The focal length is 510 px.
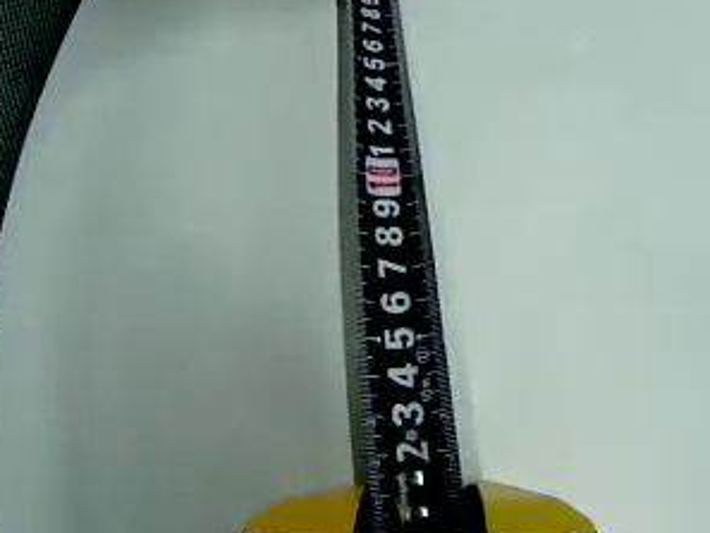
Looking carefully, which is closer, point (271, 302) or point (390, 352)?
point (390, 352)

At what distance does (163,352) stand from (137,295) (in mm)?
23

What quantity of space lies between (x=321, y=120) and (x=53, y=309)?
0.394 ft

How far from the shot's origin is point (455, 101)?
0.174 meters

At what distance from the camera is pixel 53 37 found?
0.806 ft

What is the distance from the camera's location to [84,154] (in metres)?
0.186

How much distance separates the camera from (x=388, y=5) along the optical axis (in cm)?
18.4

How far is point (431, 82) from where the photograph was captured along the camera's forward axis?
178mm

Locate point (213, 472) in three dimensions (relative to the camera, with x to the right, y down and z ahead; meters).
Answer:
(-0.042, 0.060, 0.136)

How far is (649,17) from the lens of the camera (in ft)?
0.604

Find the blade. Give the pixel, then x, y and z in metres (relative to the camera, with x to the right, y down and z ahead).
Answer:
[386, 264], at (0.008, -0.001, 0.138)

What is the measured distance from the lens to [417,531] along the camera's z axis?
0.355ft

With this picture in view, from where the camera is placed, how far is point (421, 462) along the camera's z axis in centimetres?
11.6

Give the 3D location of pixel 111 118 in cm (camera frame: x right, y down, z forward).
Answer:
(-10.5, -6.1, 19.2)

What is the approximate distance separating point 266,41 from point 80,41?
111 mm

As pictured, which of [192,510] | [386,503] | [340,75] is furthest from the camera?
[340,75]

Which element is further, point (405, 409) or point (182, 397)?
point (182, 397)

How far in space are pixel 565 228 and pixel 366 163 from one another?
0.066 meters
